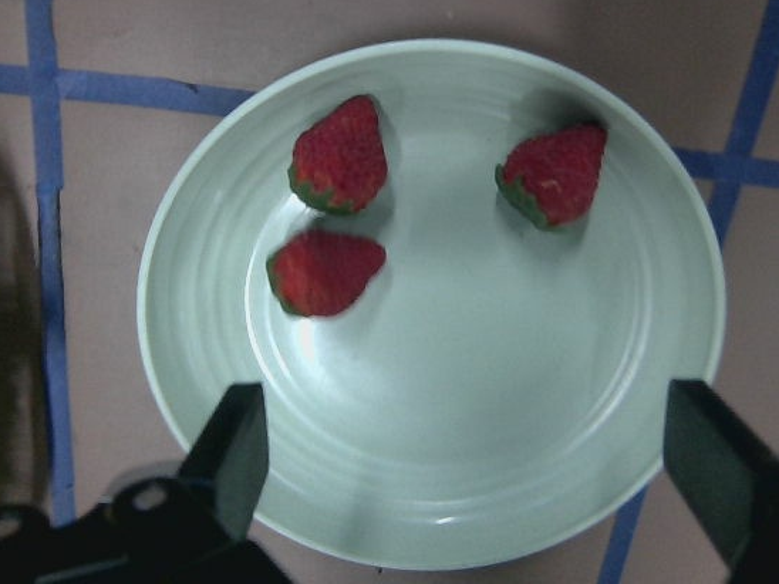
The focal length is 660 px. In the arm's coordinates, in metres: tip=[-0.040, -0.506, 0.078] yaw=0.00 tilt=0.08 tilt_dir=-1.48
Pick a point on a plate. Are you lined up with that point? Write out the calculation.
Plate: at (466, 419)
Going straight down, the gripper lands at: (452, 286)
Error right in the image ≈ 0.005 m
Error up in the image ≈ -0.053 m
Image right, in the arm's axes = (cos(yaw), sin(yaw)) = (cos(0.00), sin(0.00)) = (1.000, 0.000)
Image up, in the arm's axes = (-sin(yaw), cos(yaw)) = (0.000, 1.000)
Move = error right * image right + error up * image up = 0.005 * (1.000, 0.000) + (-0.053) * (0.000, 1.000) = (0.005, -0.053) m
Goal = tip + move = (-0.040, -0.506) + (0.005, -0.053) = (-0.035, -0.559) m
Distance to move = sqrt(0.005^2 + (-0.053)^2) = 0.053 m
Lined up (within 0.02 m)? 0.053 >= 0.02, so no
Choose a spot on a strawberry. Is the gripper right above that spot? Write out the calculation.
Strawberry: at (337, 172)
Going straight down, the gripper lands at: (452, 286)
Error right in the image ≈ -0.035 m
Error up in the image ≈ 0.047 m
Image right, in the arm's axes = (cos(yaw), sin(yaw)) = (cos(0.00), sin(0.00)) = (1.000, 0.000)
Image up, in the arm's axes = (-sin(yaw), cos(yaw)) = (0.000, 1.000)
Move = error right * image right + error up * image up = -0.035 * (1.000, 0.000) + 0.047 * (0.000, 1.000) = (-0.035, 0.047) m
Goal = tip + move = (-0.040, -0.506) + (-0.035, 0.047) = (-0.075, -0.459) m
Distance to move = sqrt((-0.035)^2 + 0.047^2) = 0.059 m
Lined up (within 0.02 m)? 0.059 >= 0.02, so no
